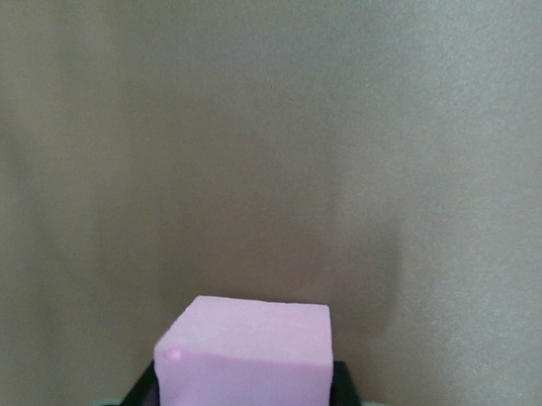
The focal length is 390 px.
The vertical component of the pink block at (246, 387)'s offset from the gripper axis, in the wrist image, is 1.9 cm up.
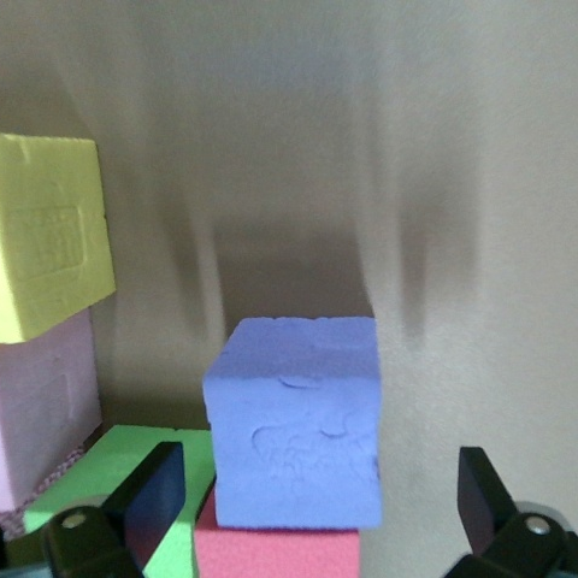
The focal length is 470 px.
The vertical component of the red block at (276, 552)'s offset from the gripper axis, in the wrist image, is 2.6 cm down.
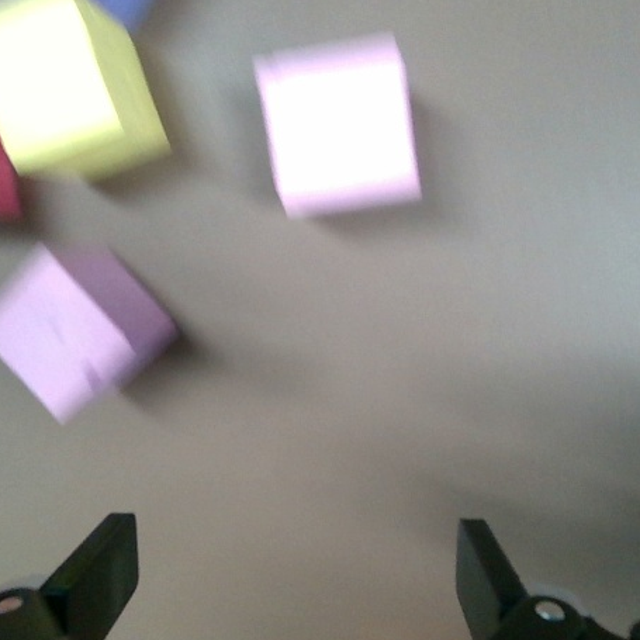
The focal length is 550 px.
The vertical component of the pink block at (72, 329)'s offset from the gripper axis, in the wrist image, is 5.8 cm up.
